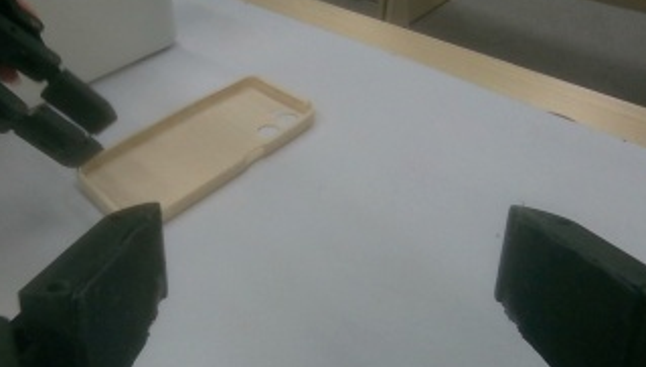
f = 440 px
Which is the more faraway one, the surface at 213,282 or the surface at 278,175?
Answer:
the surface at 278,175
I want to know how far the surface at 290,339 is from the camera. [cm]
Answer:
about 21.8 cm
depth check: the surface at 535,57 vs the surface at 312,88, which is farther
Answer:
the surface at 535,57
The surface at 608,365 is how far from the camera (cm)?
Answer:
about 7.0 cm
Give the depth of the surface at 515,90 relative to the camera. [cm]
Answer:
about 43.2 cm
